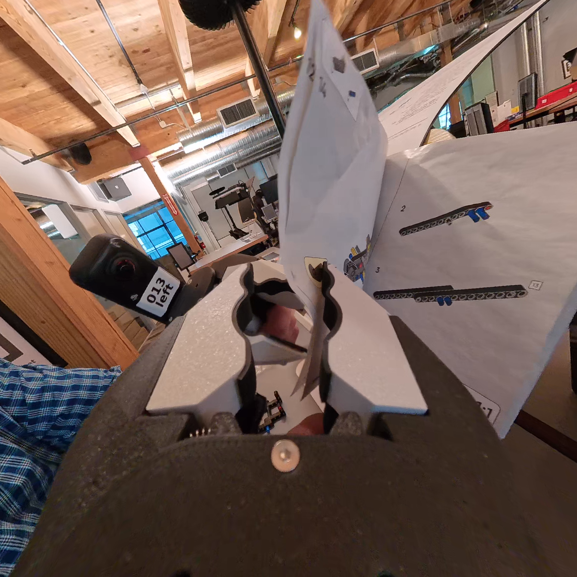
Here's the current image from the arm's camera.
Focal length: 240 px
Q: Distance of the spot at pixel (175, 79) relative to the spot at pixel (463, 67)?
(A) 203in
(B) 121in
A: A
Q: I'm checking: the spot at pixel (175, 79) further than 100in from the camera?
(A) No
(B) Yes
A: B
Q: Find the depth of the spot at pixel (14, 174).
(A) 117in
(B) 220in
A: A
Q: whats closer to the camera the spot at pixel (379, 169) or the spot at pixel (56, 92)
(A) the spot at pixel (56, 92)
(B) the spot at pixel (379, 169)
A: B
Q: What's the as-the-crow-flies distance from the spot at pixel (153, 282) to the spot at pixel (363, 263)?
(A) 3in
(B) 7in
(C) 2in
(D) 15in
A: B
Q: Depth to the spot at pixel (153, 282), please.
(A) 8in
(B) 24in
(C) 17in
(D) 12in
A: A
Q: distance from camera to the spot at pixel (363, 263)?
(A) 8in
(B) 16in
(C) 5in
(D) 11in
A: A
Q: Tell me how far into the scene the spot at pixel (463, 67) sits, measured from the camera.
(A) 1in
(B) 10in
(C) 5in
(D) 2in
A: B
